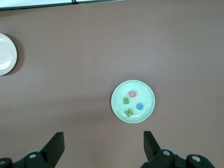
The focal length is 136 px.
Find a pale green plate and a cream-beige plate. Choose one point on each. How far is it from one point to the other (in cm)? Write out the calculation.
Pale green plate: at (119, 92), depth ≈ 63.1 cm
Cream-beige plate: at (5, 54), depth ≈ 62.2 cm
Gap in the image plane ≈ 55.5 cm
Depth gap = 63.1 − 62.2 = 0.9 cm
Straight-line distance = √(gap in the image plane² + depth gap²) = √(55.5² + 0.9²) = 55.5 cm
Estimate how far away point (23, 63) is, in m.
0.646
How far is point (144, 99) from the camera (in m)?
0.631
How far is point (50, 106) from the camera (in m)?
0.652
